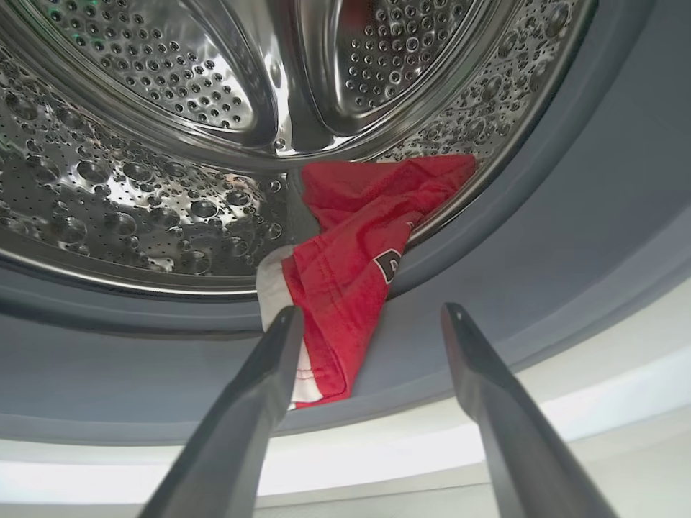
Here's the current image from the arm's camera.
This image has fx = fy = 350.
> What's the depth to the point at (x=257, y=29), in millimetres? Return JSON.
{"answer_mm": 344}
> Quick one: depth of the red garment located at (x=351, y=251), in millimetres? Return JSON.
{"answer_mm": 186}
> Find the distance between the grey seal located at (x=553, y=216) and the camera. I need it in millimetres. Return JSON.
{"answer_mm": 113}
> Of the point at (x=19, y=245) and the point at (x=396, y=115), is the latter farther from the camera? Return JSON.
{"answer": true}
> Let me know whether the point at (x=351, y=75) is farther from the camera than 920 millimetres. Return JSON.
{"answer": false}
